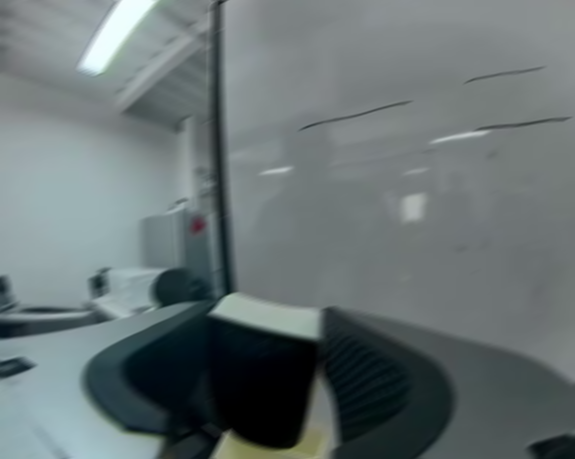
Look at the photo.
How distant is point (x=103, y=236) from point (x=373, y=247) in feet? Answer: 8.3
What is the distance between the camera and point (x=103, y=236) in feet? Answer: 6.1
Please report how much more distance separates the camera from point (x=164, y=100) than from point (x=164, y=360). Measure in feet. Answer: 7.4
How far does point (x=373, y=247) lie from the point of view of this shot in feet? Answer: 0.8
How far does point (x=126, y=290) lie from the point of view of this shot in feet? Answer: 4.5
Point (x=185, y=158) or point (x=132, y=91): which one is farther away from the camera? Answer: point (x=185, y=158)
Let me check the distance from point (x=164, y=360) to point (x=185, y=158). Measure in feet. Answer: 10.5
